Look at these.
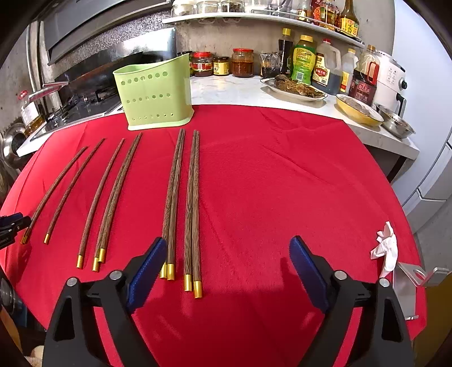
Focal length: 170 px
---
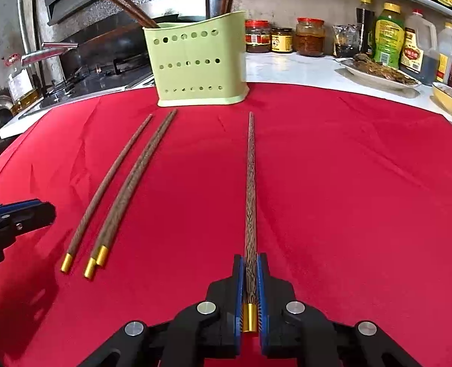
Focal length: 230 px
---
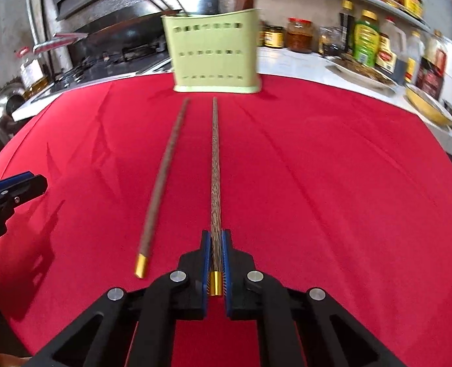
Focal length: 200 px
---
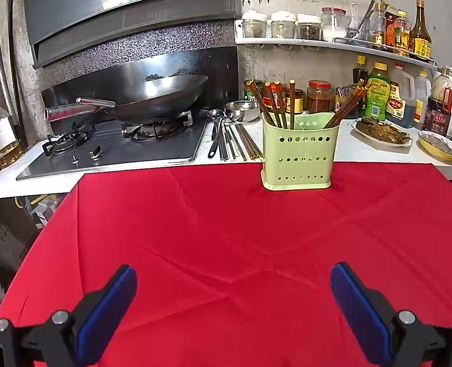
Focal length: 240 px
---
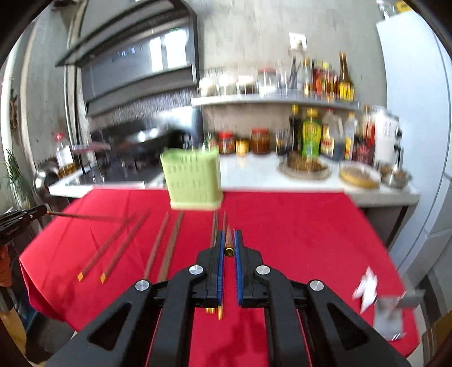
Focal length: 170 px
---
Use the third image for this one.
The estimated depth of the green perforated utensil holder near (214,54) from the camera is 250mm.
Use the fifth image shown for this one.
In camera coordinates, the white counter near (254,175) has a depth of 629mm.
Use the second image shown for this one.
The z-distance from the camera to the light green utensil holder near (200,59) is 291mm.
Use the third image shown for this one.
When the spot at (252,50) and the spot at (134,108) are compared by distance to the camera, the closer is the spot at (252,50).
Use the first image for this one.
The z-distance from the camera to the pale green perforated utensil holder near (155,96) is 262mm.
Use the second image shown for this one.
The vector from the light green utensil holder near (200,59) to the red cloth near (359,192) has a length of 261mm.
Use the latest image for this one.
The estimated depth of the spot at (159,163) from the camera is 796mm.
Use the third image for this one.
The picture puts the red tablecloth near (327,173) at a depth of 171mm.
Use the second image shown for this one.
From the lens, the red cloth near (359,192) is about 172mm away.
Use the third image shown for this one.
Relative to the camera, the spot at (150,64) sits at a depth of 468mm.
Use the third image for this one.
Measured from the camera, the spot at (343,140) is 206mm away.
